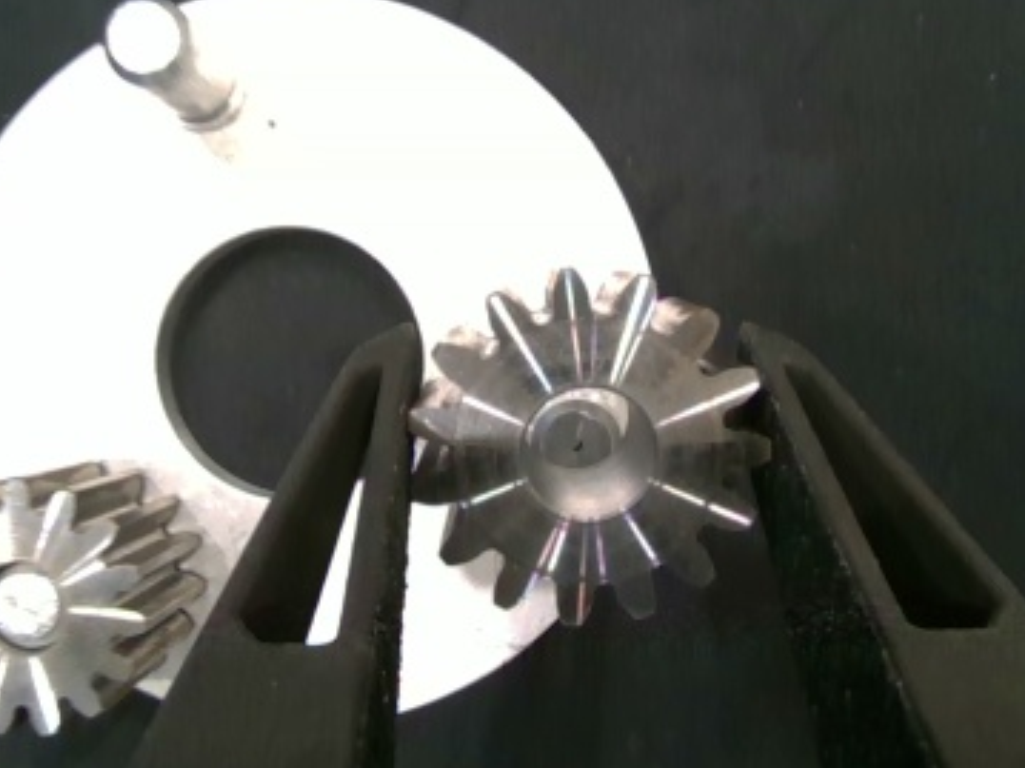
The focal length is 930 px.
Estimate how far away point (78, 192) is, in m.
0.175
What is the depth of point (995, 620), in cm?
7.7
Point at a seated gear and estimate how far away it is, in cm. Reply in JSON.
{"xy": [27, 606], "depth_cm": 15.1}
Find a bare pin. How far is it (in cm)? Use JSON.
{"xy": [144, 32], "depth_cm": 14.6}
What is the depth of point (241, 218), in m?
0.174
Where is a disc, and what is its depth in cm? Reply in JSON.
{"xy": [61, 284], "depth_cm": 17.6}
